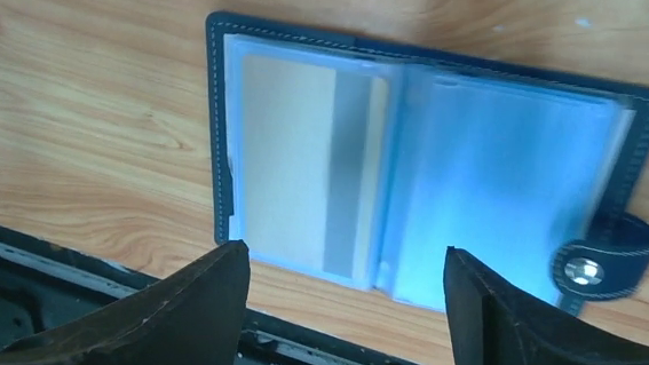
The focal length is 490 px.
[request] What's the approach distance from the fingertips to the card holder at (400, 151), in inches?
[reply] Approximately 1.6 inches.
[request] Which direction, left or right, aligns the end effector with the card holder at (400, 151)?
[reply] Right.
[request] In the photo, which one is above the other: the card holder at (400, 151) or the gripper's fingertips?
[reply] The card holder at (400, 151).
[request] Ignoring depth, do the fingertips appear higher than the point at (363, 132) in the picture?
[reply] No.
